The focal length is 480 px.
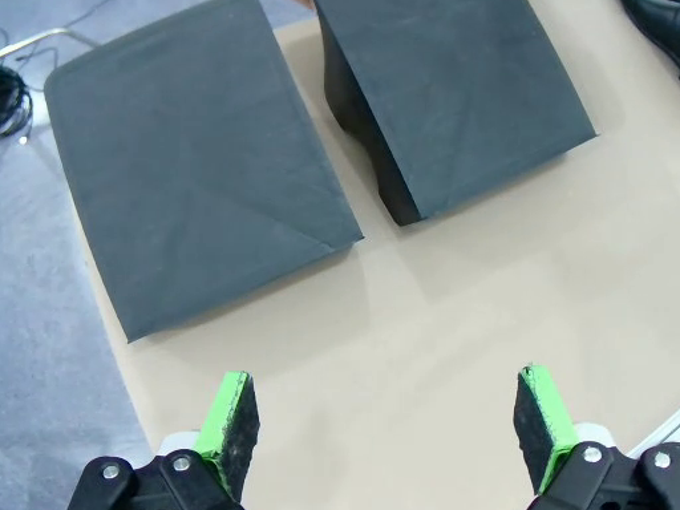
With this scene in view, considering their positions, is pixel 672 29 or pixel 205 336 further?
pixel 672 29

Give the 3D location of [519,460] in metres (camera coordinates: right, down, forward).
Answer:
(0.168, 0.196, 0.404)

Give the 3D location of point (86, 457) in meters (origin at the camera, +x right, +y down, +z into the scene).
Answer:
(-0.739, 0.583, 1.170)

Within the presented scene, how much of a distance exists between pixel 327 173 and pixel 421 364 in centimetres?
19.1

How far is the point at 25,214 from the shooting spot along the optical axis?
135.0 cm

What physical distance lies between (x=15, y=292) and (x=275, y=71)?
135.9cm

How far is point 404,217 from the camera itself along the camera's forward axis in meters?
0.434

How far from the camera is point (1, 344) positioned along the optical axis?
1.240 meters

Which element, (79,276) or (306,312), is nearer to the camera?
(306,312)

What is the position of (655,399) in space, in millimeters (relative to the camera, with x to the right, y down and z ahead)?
(335, 157, 419)

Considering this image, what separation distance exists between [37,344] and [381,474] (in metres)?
1.283

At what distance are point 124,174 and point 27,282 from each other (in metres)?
1.243

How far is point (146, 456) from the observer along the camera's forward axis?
1.180 m

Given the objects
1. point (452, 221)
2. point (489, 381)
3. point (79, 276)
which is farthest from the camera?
point (79, 276)

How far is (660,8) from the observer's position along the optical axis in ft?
1.639

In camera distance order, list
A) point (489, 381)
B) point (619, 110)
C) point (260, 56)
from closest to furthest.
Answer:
point (260, 56) < point (489, 381) < point (619, 110)

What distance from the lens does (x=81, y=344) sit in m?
1.253

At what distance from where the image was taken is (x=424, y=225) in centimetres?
46.1

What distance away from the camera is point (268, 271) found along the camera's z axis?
1.255 feet

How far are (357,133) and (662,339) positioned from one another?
1.300 feet

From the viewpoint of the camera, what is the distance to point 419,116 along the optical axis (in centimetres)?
40.4

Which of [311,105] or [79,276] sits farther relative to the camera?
[79,276]

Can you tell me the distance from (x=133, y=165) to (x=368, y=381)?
276mm
